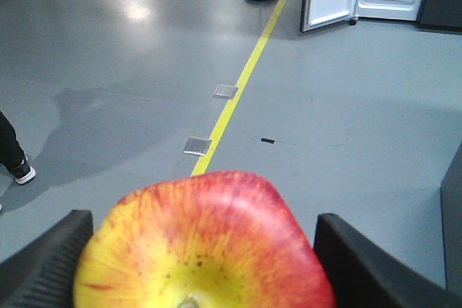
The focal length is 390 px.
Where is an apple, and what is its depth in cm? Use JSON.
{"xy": [199, 259], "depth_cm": 10.1}
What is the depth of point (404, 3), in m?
2.46
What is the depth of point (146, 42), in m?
2.64
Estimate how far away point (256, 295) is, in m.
0.10
